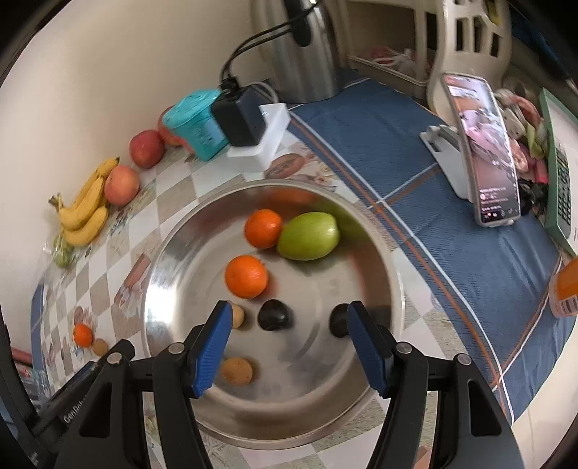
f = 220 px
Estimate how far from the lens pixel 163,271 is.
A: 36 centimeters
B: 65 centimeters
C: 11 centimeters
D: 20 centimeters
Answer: D
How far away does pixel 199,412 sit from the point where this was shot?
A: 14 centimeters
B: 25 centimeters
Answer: A
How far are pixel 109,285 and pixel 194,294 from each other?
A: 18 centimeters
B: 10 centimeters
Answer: A
